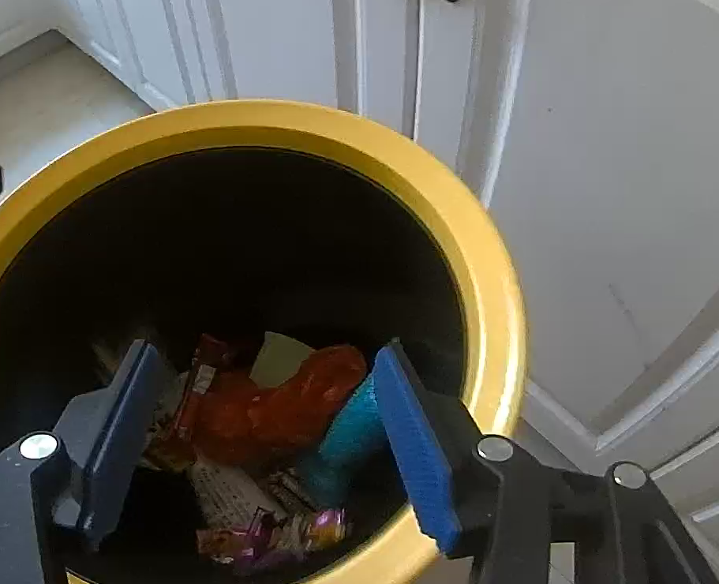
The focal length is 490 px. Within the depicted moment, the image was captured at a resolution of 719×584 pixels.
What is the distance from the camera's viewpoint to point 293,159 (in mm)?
257

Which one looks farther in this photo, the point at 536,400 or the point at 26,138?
the point at 26,138

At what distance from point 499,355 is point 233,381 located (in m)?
0.230

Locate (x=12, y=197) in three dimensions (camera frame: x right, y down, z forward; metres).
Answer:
(-0.191, -0.049, 0.214)

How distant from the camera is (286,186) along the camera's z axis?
27.4cm

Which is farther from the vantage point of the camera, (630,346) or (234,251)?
(630,346)

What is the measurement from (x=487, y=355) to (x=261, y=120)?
0.172m

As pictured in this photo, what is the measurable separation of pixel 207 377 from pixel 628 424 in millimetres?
398

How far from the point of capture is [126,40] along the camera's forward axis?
82.0 cm

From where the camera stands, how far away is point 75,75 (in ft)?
3.904

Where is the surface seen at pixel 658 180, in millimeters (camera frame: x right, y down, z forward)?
(201, -64, 269)

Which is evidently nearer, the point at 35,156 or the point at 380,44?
the point at 380,44

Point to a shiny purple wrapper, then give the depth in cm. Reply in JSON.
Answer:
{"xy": [271, 537], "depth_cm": 29.5}

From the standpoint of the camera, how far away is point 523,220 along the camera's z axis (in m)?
0.388

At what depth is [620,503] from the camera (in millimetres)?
71

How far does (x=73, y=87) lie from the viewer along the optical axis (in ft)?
3.790

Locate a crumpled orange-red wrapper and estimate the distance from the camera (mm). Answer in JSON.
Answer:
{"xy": [287, 410], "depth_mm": 307}

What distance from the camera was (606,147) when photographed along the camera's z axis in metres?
0.287

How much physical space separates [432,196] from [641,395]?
0.323 metres
